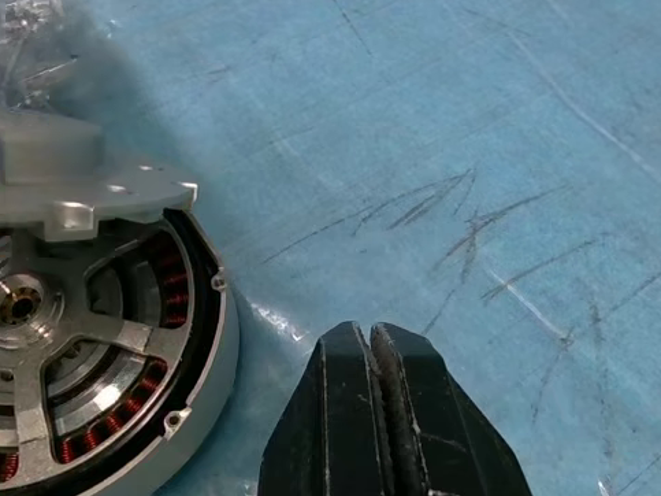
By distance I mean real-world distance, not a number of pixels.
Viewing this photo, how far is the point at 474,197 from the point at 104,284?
0.119 m

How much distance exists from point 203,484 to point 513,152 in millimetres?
147

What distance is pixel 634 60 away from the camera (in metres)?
0.221

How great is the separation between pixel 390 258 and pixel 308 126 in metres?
0.061

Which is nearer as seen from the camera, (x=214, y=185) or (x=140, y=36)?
(x=214, y=185)

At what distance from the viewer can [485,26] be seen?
9.11 inches

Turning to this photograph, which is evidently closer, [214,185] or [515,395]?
[515,395]

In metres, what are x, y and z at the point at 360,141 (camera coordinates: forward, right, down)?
(0.196, 0.010, -0.037)

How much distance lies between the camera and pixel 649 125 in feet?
0.664

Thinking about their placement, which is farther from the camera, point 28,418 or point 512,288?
point 512,288

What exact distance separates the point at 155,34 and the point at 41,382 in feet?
0.539

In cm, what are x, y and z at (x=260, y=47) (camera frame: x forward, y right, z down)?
(22.3, -2.8, -8.1)

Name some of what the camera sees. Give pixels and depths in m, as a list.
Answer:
- spoked rotor (15,303): 0.120 m

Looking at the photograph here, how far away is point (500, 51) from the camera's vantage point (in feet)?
0.733

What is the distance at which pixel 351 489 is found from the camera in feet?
0.188

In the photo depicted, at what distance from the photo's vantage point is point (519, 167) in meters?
0.190

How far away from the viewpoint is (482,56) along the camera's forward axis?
0.221 metres

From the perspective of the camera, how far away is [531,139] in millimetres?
198
